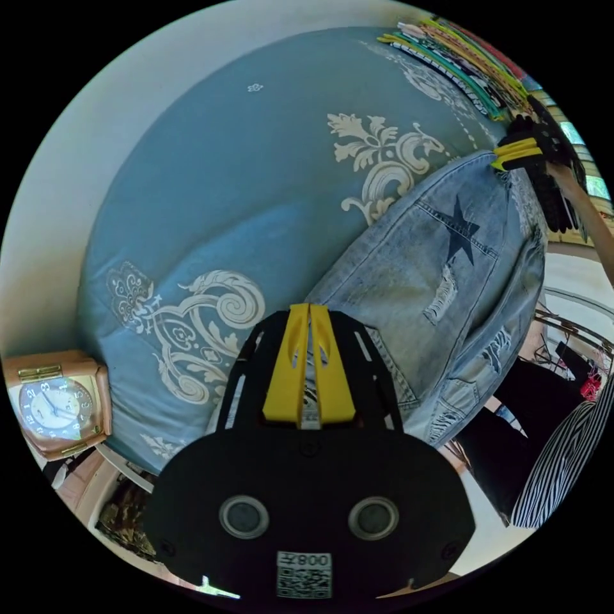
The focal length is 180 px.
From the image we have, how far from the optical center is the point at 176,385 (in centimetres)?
22.7

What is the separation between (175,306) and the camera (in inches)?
7.84

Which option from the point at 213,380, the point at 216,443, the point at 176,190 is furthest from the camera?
the point at 213,380

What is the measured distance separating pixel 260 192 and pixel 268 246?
6.8 centimetres

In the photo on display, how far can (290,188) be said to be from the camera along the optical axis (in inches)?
7.02

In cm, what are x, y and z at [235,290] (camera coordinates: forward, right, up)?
(20.3, -9.0, 2.6)

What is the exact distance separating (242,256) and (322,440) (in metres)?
0.198

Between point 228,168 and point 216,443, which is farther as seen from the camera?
point 228,168

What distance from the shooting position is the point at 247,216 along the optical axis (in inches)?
7.19

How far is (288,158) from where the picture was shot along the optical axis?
6.62 inches

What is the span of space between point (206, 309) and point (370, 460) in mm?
228

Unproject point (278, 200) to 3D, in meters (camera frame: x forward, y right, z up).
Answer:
(0.181, -0.037, 0.128)

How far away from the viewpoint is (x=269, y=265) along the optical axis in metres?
0.199

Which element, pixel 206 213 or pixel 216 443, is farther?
pixel 206 213

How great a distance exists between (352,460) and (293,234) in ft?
0.666

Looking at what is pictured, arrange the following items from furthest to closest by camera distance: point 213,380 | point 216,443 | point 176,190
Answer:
point 213,380
point 176,190
point 216,443

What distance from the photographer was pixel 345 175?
17.8 centimetres

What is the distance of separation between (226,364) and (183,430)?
0.687 feet

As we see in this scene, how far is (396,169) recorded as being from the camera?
0.588 feet

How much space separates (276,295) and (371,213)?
15.3cm

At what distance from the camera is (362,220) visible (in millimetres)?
194

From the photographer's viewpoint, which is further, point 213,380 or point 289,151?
point 213,380

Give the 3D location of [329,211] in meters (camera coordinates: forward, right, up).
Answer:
(0.188, 0.022, 0.116)
